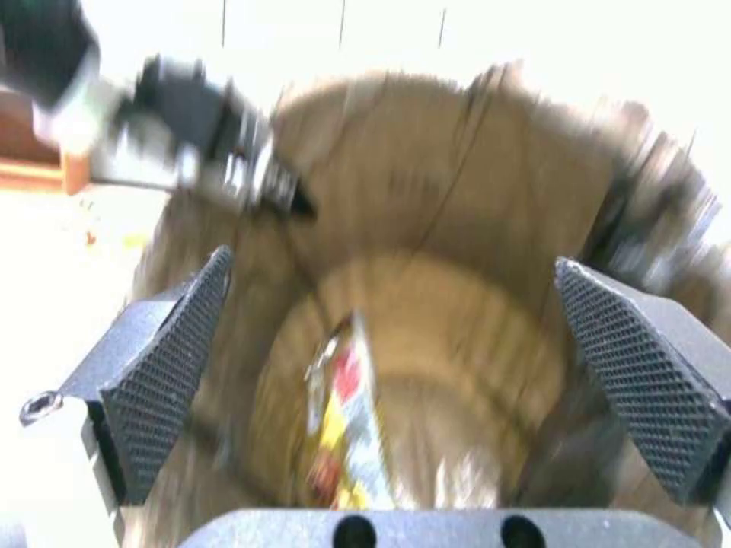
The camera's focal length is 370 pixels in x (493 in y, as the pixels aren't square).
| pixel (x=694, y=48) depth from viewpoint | 908mm. |
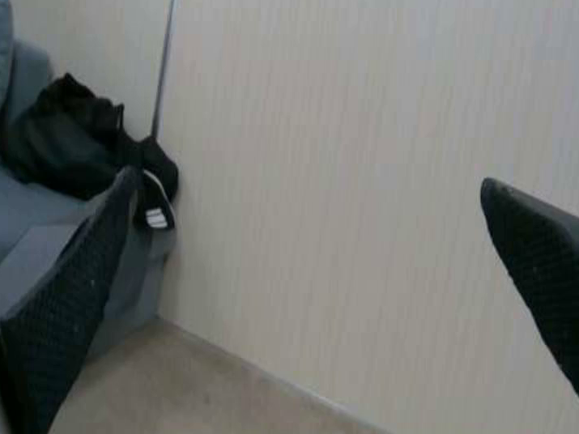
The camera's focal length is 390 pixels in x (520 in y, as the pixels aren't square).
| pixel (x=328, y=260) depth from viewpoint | 1078mm. |
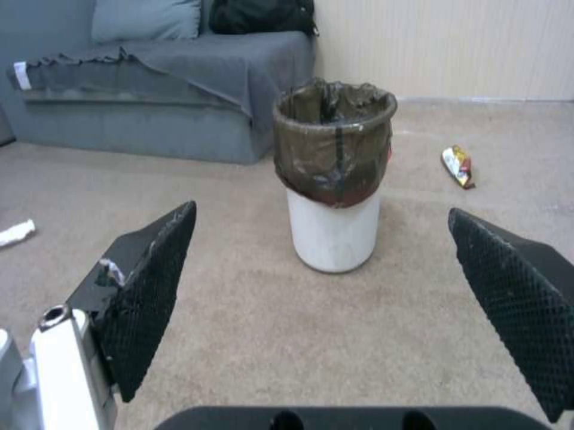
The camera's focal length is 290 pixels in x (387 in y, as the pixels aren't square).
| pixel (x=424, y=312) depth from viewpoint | 537mm. |
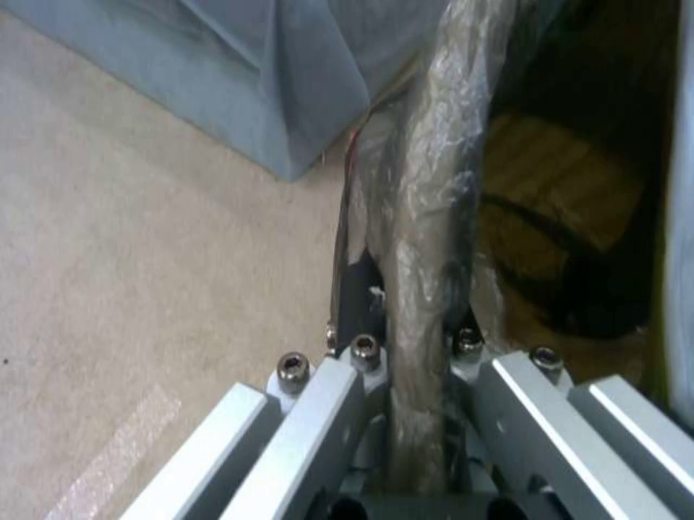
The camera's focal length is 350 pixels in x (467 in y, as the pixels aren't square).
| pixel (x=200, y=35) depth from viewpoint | 562mm. |
